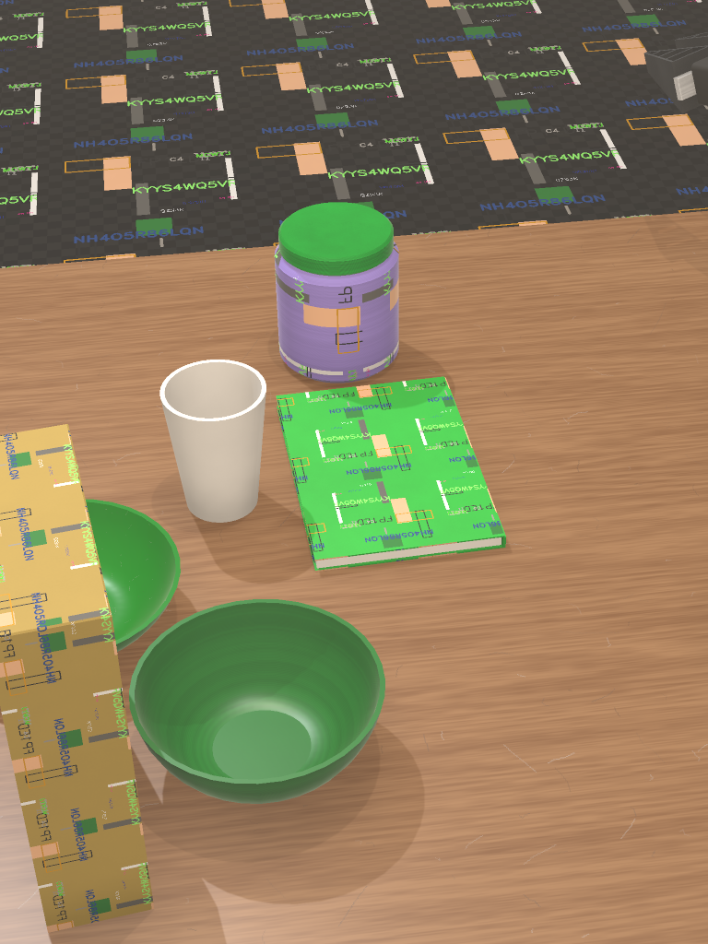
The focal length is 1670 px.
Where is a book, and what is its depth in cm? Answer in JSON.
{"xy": [386, 474], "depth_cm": 112.4}
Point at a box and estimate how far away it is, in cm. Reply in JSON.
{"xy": [64, 690], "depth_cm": 75.2}
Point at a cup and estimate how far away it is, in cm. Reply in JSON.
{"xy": [218, 443], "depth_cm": 105.3}
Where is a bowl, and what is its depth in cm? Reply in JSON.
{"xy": [257, 699], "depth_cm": 96.9}
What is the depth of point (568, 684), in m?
0.98
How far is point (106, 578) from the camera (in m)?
1.05
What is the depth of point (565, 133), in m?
2.91
